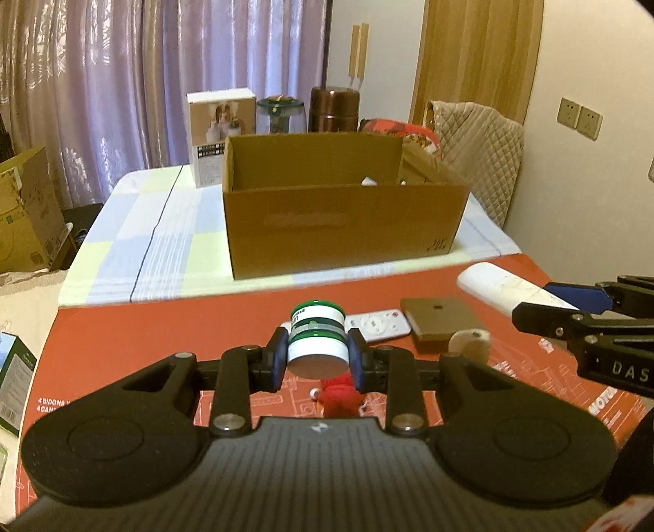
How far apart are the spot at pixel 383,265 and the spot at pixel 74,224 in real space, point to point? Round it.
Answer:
about 153 cm
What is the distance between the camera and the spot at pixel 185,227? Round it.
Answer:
about 47 cm
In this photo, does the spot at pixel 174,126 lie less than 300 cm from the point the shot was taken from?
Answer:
yes
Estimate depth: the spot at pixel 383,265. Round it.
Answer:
about 43 cm
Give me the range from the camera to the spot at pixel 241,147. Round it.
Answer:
about 47 cm
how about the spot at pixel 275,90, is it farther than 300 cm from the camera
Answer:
no
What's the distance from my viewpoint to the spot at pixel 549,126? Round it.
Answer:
about 73 cm
